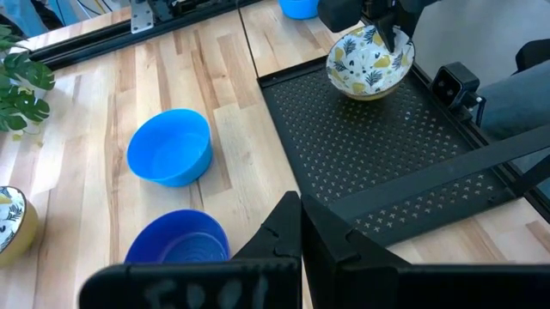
Side offset from my fingertips to the blue bowl at x=168, y=155, in millimetres? left by 177 millimeters
Side offset from my fingertips to the patterned bowl at x=26, y=223, in millimetres? left by 328 millimeters
Side offset from my fingertips to the cream pear-print bowl at x=367, y=69, in millimetres? right by 125 millimeters
Please tell me if, in the camera image, the end effector must shift up or down to be aimed at the cream pear-print bowl at x=367, y=69. up
Is the patterned bowl at x=26, y=223 higher or lower than the gripper's aim point in the wrist camera, and by what distance, in millimetres? down by 142 millimeters
